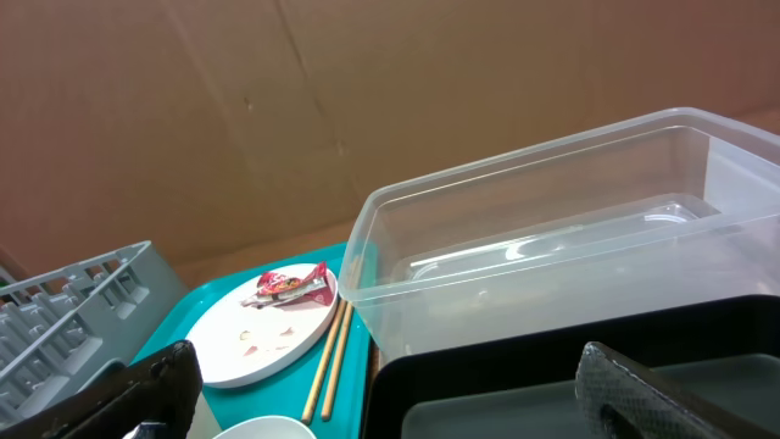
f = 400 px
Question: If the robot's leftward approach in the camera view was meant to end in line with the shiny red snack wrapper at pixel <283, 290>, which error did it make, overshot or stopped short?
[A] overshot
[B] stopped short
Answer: B

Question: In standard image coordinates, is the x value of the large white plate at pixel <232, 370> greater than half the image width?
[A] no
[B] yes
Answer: A

